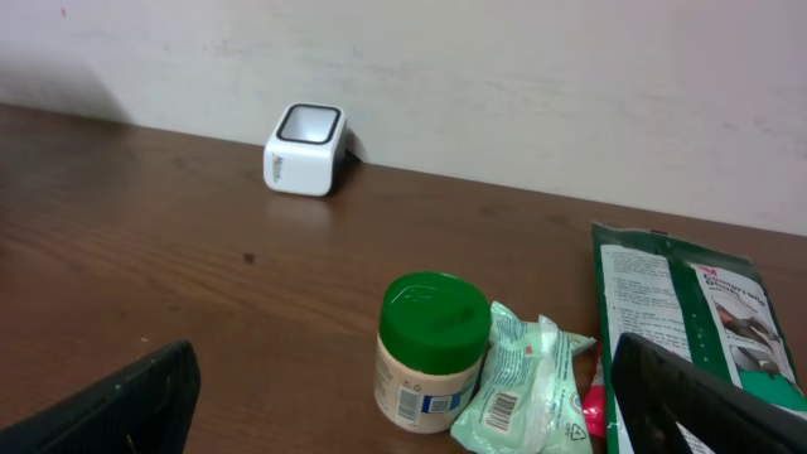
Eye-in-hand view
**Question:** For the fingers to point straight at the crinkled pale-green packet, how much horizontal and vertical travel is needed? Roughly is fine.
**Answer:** Move 74 mm right and 136 mm down to align with the crinkled pale-green packet.

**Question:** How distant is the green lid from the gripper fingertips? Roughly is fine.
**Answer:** roughly 146 mm

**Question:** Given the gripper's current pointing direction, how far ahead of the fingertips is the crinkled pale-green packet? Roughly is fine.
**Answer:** Still 105 mm.

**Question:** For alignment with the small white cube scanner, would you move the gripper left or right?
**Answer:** That's left.

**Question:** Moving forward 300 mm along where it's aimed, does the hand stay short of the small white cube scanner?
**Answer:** yes

